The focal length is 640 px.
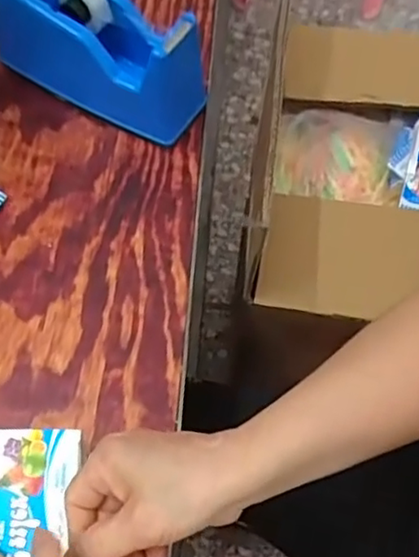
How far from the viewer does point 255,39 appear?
175.3 cm

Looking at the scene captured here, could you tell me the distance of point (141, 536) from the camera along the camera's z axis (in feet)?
1.095

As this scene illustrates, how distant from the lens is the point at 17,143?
2.079ft

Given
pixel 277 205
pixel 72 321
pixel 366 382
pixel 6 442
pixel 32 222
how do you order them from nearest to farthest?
1. pixel 366 382
2. pixel 6 442
3. pixel 72 321
4. pixel 32 222
5. pixel 277 205

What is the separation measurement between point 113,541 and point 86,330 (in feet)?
0.721

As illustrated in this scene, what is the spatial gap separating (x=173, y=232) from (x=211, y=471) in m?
0.281

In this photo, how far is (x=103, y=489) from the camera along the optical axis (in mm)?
356

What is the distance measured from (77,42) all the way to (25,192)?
0.139m

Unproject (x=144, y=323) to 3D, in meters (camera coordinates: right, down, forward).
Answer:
(-0.054, 0.038, 0.528)

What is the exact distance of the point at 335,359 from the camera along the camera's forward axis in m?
0.361

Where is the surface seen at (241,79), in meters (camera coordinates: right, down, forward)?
(0.075, -0.487, 1.655)

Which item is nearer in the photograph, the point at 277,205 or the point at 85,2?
the point at 85,2

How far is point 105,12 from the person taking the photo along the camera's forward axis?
1.983 feet

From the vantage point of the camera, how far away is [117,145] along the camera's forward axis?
2.071 ft

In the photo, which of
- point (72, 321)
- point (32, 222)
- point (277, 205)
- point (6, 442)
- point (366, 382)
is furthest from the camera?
point (277, 205)

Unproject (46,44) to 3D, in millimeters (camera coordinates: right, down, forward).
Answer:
(-152, -215, 615)

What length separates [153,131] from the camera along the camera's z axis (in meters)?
0.620

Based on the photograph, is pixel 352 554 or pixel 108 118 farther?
pixel 108 118

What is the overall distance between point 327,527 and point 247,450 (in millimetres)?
262

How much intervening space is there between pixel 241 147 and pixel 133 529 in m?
1.246

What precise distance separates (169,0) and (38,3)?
191mm

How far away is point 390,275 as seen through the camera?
2.517 ft

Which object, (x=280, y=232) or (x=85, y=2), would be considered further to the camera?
(x=280, y=232)
